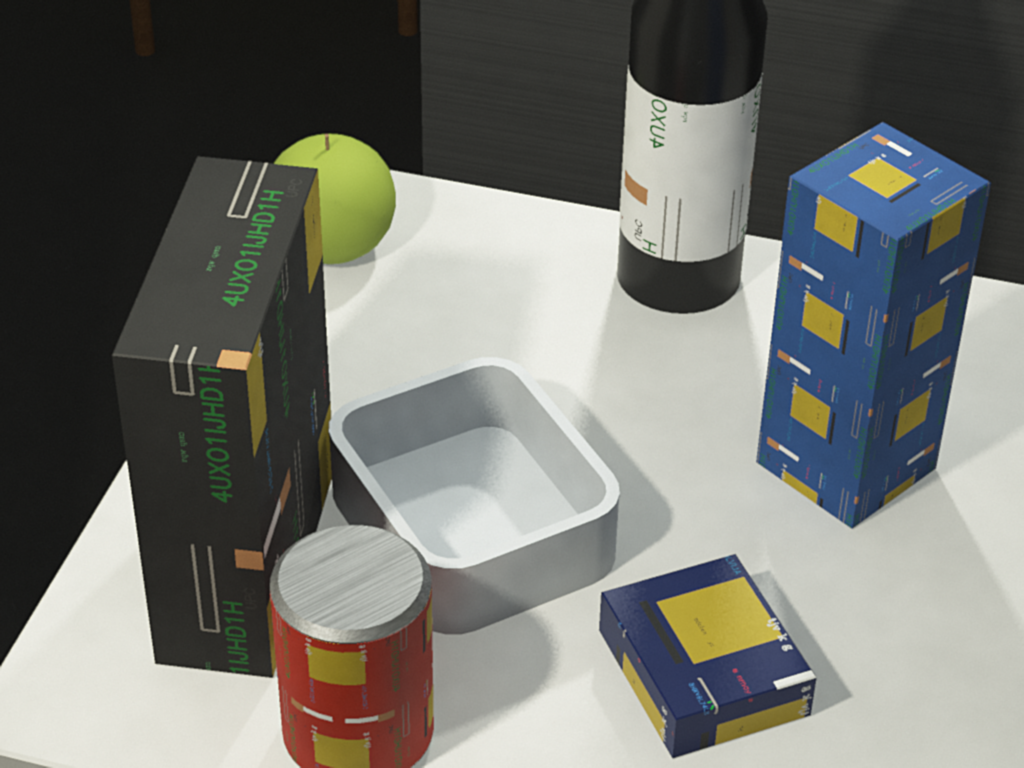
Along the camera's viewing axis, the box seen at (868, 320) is 1.12 m out.
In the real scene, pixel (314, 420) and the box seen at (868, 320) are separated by 0.29 m, point to point.
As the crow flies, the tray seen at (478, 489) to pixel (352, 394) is 0.11 m.
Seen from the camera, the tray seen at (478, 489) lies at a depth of 1.22 m.
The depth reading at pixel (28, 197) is 2.95 m.
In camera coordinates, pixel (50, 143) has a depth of 3.04 m.
